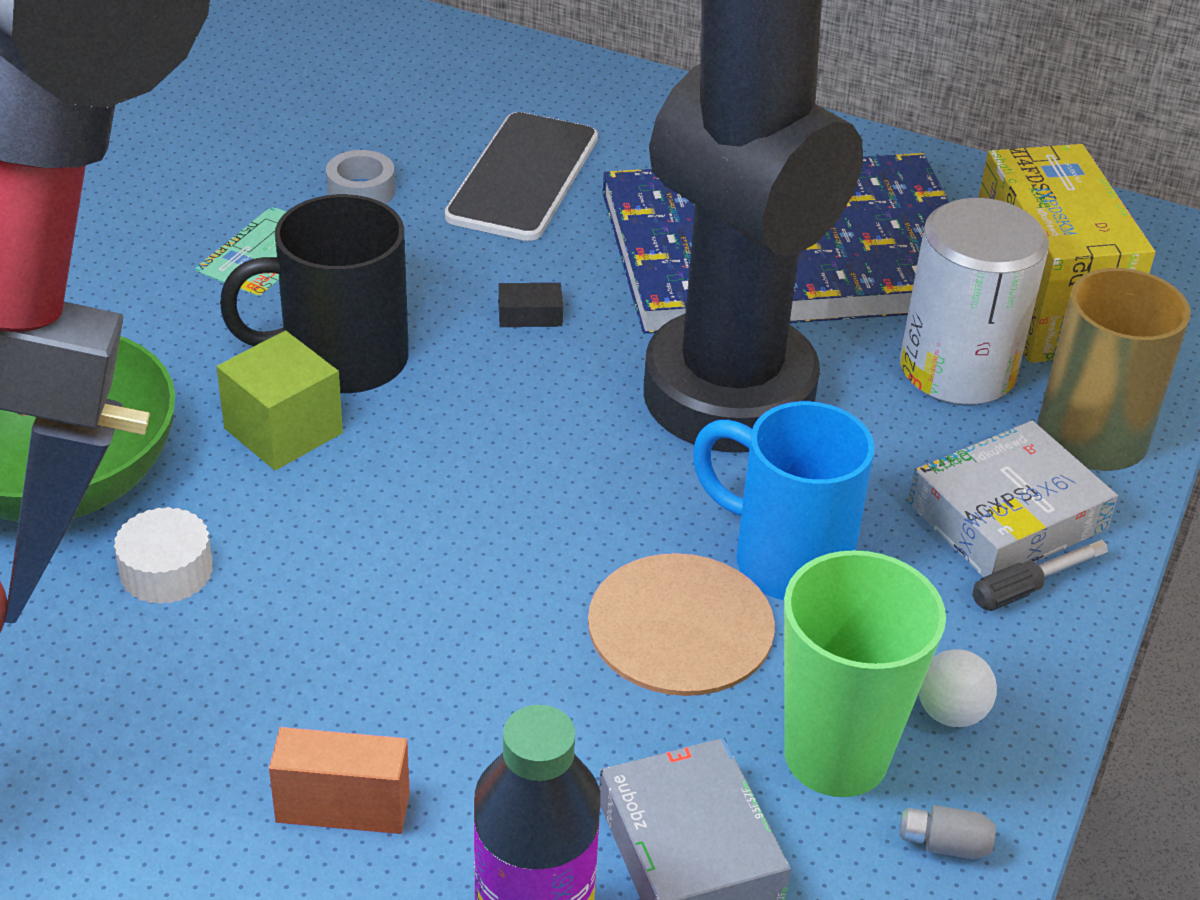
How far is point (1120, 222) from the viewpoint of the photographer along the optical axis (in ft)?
3.88

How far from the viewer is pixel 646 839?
0.89m

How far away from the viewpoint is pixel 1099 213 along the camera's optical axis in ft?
3.90

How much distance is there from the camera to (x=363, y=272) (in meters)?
1.10

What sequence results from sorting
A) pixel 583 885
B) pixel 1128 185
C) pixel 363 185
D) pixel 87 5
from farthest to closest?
pixel 1128 185, pixel 363 185, pixel 583 885, pixel 87 5

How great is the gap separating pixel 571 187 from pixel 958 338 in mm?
330

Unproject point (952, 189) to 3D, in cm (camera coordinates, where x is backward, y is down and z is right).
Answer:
(-135.0, -18.7, 25.2)

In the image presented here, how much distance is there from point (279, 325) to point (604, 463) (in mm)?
241

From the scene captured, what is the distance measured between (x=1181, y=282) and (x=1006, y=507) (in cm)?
30.7

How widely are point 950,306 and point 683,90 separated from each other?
8.54 inches

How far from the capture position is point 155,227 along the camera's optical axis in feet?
4.19

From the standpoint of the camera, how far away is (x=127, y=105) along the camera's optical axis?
1.39 metres

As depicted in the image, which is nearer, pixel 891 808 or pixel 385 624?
pixel 891 808

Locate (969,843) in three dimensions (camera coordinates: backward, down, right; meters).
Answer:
(-0.904, 0.189, 0.177)

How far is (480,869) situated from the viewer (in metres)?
0.83

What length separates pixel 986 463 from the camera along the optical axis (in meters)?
1.09

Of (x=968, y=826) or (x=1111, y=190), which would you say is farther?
(x=1111, y=190)
